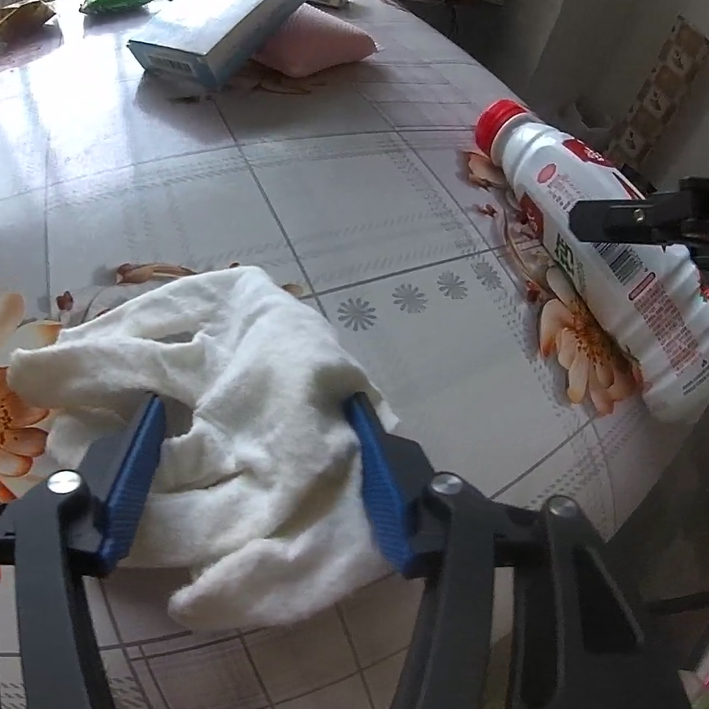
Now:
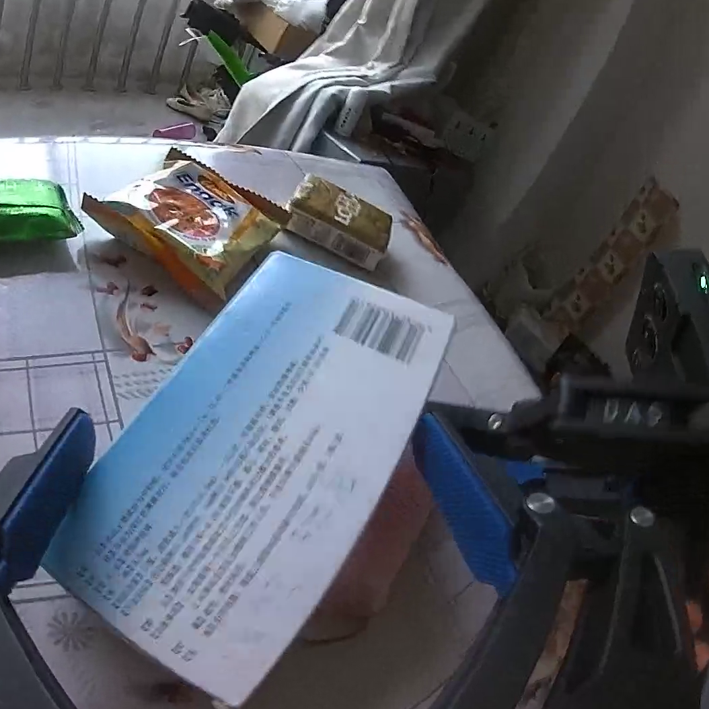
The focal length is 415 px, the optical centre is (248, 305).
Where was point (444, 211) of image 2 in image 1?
[479, 48]
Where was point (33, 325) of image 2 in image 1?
[135, 26]
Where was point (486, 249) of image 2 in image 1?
[529, 84]
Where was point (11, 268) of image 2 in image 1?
[120, 17]
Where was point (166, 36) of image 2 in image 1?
out of view
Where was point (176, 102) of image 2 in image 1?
hidden
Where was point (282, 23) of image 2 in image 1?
out of view
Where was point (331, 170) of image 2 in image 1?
out of view
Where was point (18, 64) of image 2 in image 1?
out of view
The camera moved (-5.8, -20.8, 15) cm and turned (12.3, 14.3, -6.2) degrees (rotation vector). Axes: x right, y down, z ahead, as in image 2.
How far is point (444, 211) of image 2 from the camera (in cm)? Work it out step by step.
Match in image 1: (479, 48)
Lens distortion: too large to triangulate
Depth by eye ≈ 106.2 cm
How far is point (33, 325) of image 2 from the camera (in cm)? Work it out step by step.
Match in image 1: (135, 26)
Lens distortion: too large to triangulate
Depth by eye ≈ 17.0 cm
